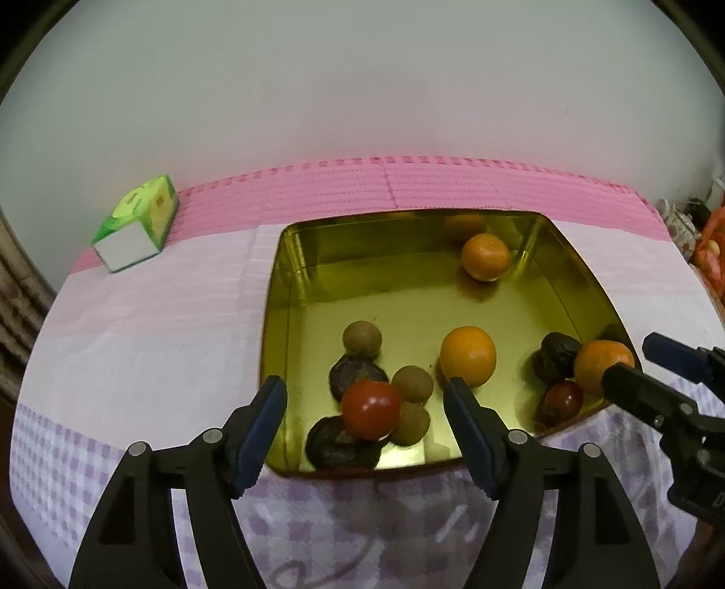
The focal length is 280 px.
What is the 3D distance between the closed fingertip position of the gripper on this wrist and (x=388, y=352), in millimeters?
62

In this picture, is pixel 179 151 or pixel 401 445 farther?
pixel 179 151

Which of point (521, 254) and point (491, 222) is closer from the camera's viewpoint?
point (491, 222)

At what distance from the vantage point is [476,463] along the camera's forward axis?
0.074m

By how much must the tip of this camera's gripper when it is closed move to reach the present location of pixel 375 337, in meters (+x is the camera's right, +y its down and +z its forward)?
(0.008, -0.015, 0.046)

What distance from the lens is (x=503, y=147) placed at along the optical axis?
14.36 inches

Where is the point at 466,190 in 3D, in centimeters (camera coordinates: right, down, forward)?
(13.6, -15.3, 32.6)

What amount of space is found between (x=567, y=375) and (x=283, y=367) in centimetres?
19.1

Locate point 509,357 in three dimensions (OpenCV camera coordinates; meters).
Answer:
(0.107, 0.037, 0.182)

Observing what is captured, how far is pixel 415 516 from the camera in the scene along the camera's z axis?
123mm

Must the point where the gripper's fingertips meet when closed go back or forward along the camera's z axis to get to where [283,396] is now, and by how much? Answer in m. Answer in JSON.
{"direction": "back", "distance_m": 0.025}

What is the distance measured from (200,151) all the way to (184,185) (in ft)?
0.246

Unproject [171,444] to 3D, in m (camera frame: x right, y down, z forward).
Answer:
(-0.137, 0.099, 0.147)

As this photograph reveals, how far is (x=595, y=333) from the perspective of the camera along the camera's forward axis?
0.538ft

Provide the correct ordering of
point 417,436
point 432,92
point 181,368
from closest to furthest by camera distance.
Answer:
point 417,436, point 181,368, point 432,92

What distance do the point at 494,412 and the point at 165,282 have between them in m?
0.313

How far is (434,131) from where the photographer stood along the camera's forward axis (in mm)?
352

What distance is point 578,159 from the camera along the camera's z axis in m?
0.355

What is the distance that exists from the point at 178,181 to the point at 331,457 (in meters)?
0.488

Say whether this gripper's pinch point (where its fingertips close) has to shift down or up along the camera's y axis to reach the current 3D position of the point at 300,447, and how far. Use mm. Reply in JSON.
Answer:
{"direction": "down", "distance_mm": 51}

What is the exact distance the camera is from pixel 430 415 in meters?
0.162

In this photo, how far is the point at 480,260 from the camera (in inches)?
8.24

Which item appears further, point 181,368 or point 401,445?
point 181,368

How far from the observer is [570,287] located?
0.630 feet

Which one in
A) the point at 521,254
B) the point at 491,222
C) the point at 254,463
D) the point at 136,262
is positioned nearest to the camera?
the point at 254,463

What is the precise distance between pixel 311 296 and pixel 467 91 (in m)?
0.373

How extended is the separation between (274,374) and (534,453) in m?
0.135
